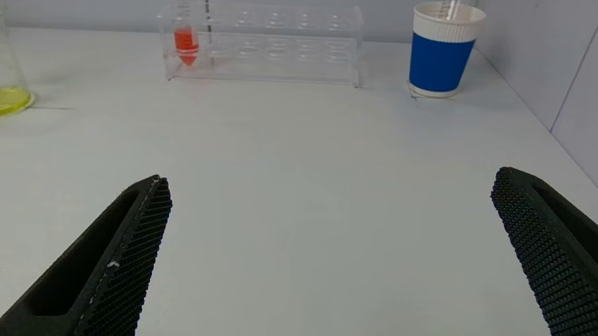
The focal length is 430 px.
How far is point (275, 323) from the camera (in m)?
0.254
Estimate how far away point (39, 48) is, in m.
0.592
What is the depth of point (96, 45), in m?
0.612
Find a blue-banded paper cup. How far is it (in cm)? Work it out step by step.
Pixel: (443, 37)
Edges: (442, 97), (449, 19)
Apparent span = sqrt((449 - 442)**2 + (97 - 19)**2) = 78 px
True span ~ 8.8 cm
Depth = focal length * true span / apparent span = 430 * 8.8 / 78 = 48.5 cm
